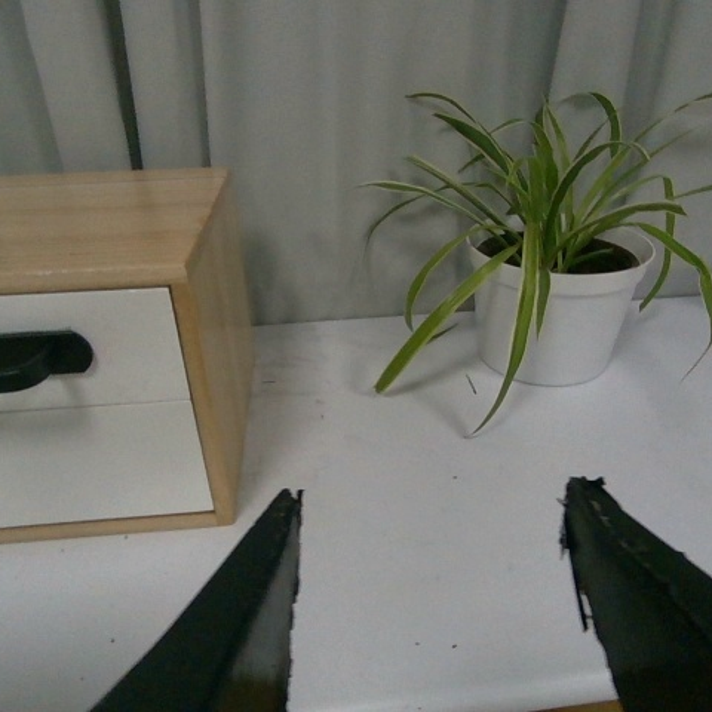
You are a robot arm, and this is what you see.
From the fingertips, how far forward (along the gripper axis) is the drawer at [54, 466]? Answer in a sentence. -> Along the gripper's pointing direction, the drawer at [54, 466] lies ahead of the fingertips by 9.4 inches.
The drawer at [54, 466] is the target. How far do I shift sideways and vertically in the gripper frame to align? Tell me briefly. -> Move 8.6 inches to the left and 7.7 inches down.
